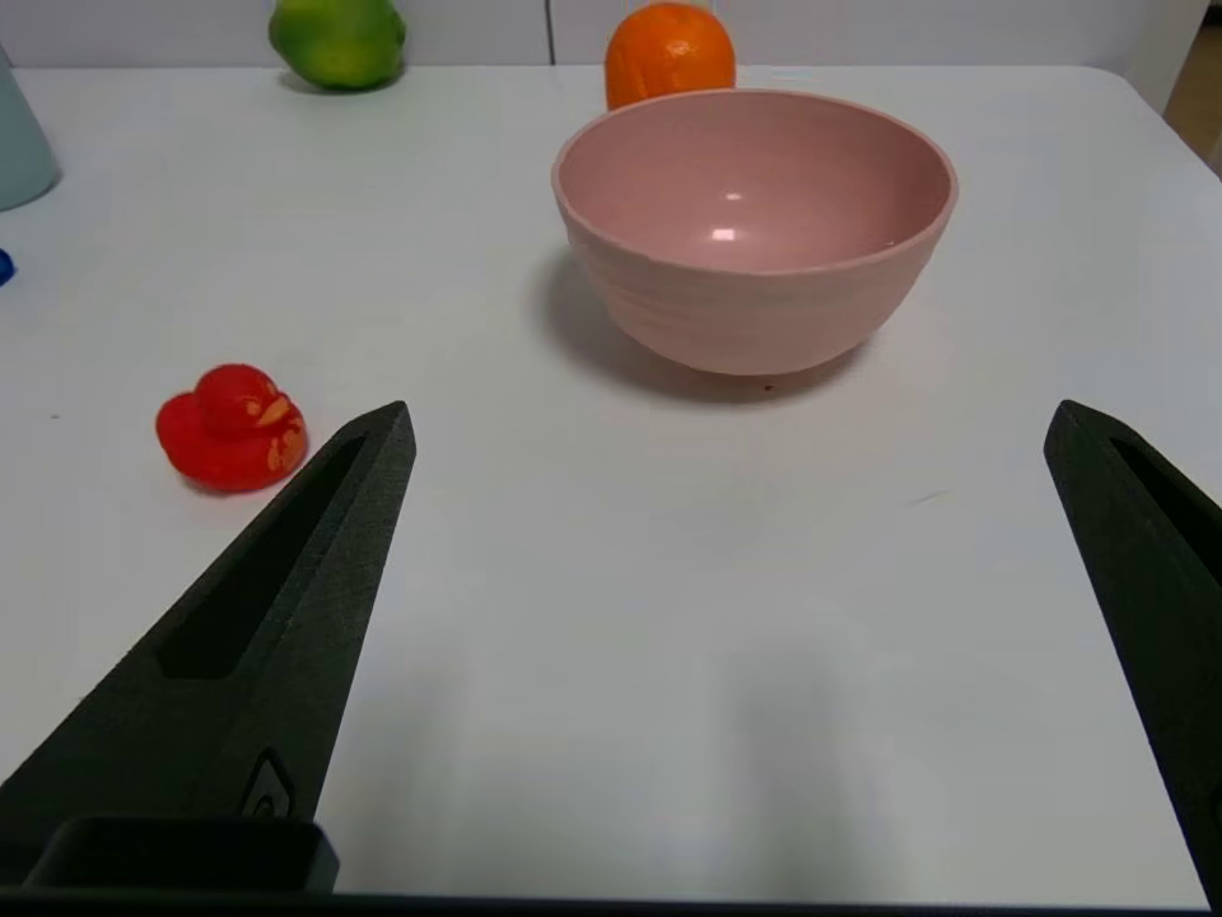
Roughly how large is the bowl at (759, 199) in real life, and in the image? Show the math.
Physical span: about 12.8 cm
Opposite edges: (568, 232), (941, 232)
Apparent span = 941 - 568 = 373 px
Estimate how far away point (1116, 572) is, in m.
0.099
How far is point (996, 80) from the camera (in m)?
0.566
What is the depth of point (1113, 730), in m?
0.230
